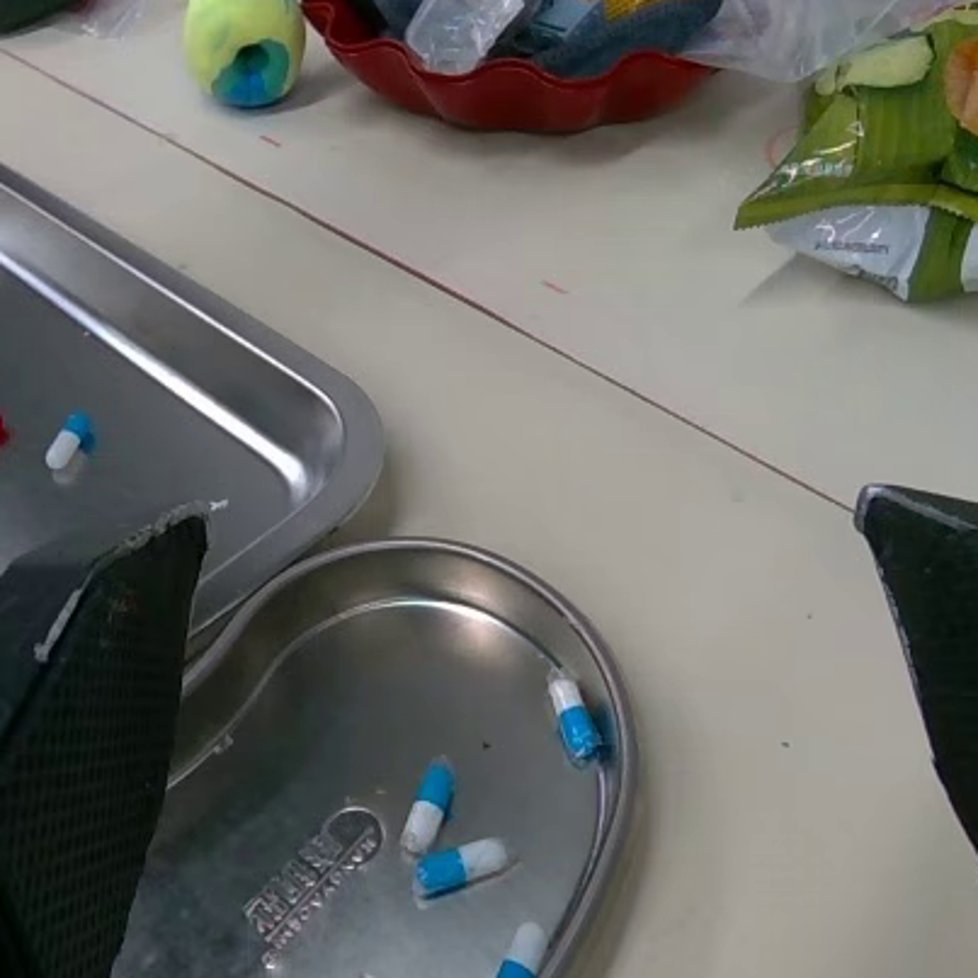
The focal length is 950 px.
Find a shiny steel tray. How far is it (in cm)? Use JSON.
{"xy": [207, 404], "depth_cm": 32.4}
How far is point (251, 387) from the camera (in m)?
0.314
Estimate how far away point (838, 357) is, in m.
0.333
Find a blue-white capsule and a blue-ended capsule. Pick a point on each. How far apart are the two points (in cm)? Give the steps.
Blue-white capsule: at (433, 804), depth ~ 21.8 cm
Blue-ended capsule: at (583, 743), depth ~ 22.1 cm
Offset in the image plane ~ 3.8 cm
Depth offset = 22.1 - 21.8 = 0.3 cm
Total distance = sqrt(offset in the image plane**2 + depth offset**2) = sqrt(3.8**2 + 0.3**2) = 3.8 cm
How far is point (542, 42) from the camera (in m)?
0.430
